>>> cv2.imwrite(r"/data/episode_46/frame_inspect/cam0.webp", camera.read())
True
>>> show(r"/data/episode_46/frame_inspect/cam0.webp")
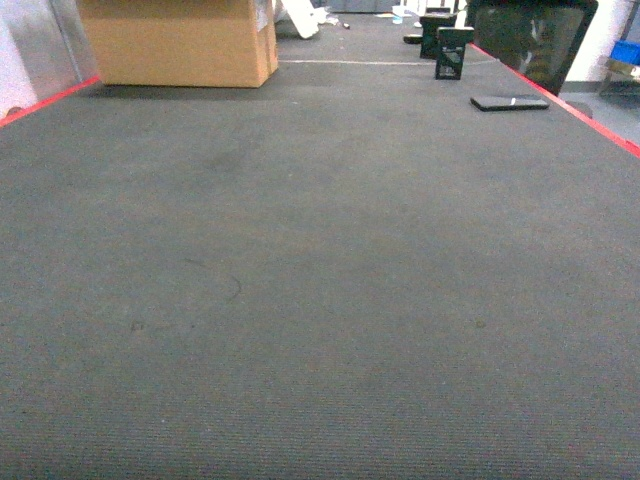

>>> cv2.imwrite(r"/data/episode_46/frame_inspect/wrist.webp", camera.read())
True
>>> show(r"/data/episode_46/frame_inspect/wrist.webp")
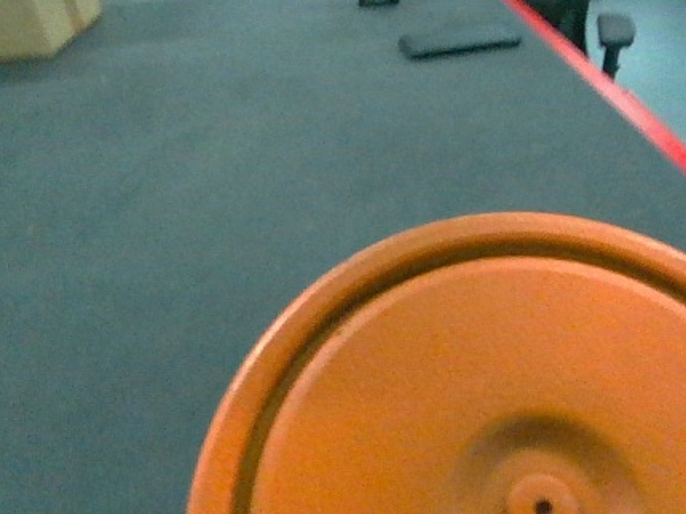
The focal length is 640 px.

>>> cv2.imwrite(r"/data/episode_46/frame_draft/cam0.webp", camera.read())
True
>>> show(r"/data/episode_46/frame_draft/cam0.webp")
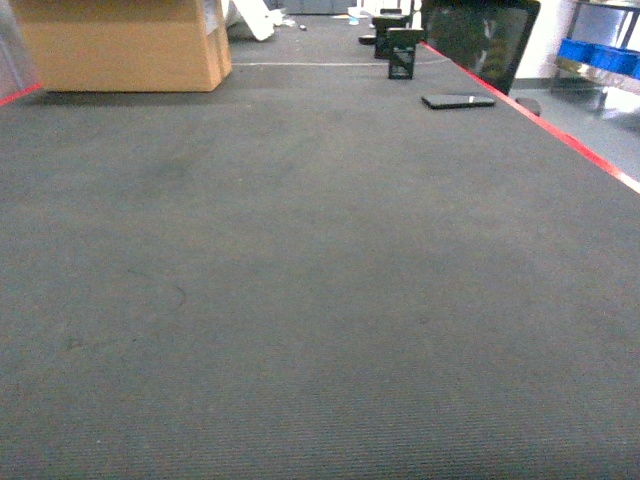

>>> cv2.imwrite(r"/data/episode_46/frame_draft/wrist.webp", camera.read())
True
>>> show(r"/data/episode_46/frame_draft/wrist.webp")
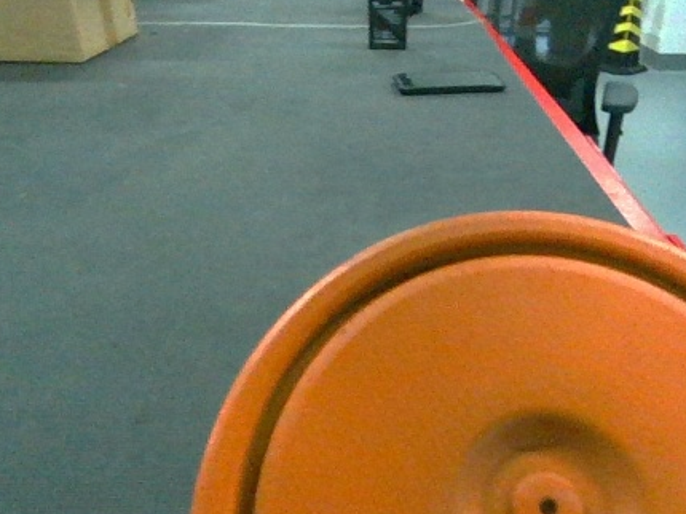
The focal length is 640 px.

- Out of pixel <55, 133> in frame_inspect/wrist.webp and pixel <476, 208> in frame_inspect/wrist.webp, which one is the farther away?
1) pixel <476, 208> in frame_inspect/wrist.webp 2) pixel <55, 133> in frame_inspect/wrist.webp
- 2)
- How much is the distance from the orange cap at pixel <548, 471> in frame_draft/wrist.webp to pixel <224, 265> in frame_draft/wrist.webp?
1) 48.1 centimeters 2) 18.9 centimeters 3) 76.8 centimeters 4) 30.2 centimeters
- 1)
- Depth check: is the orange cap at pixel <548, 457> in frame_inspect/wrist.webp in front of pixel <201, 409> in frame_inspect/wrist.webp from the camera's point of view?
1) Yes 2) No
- 1)
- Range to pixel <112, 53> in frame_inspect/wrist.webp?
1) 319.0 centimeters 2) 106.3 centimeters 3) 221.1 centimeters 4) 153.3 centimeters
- 2)
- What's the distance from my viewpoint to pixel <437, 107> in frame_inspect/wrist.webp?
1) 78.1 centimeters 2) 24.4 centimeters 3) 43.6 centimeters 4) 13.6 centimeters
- 1)
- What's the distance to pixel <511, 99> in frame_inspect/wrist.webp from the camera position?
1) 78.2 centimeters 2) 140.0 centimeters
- 1)
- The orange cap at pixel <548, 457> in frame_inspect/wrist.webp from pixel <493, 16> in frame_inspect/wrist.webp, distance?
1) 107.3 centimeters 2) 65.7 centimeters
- 1)
